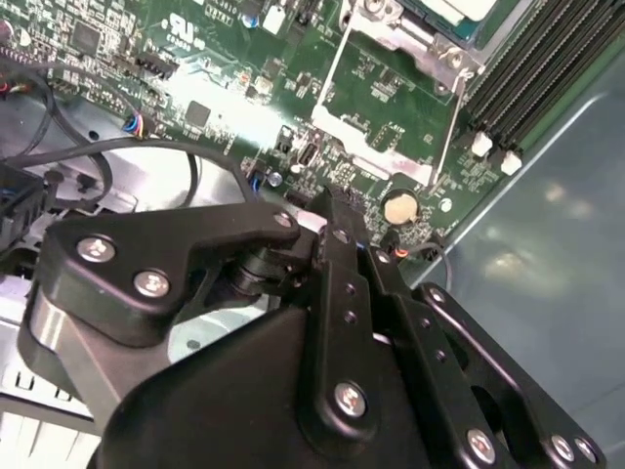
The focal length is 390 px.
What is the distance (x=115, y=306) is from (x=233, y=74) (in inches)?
6.04

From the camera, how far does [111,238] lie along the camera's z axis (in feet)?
0.238

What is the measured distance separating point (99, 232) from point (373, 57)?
0.155 m

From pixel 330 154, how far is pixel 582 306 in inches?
6.53

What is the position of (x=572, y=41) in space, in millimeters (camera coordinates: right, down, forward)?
(122, -89, 178)

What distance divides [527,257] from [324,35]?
0.502 ft

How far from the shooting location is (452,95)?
194 millimetres

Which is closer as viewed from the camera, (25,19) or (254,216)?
(254,216)

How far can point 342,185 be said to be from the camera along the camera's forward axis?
0.222m

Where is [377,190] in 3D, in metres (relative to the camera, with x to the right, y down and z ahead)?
(0.038, -0.025, 0.224)

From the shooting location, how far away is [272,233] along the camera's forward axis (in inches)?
4.09

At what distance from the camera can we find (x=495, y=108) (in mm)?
194

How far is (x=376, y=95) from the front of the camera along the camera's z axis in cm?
19.4

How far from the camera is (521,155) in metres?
0.196

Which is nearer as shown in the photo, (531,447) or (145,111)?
(531,447)

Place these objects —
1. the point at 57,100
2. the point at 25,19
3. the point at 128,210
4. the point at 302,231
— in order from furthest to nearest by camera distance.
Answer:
1. the point at 128,210
2. the point at 57,100
3. the point at 25,19
4. the point at 302,231

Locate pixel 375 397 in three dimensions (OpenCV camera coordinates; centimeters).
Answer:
(1.1, 2.8, 6.6)

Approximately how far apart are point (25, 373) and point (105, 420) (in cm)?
17.1

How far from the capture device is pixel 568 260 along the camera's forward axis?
200 mm

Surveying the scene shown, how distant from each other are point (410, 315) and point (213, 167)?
168mm

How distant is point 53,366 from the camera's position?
0.073m

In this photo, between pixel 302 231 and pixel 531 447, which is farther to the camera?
pixel 302 231

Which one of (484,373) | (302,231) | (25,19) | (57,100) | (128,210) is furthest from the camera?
(128,210)
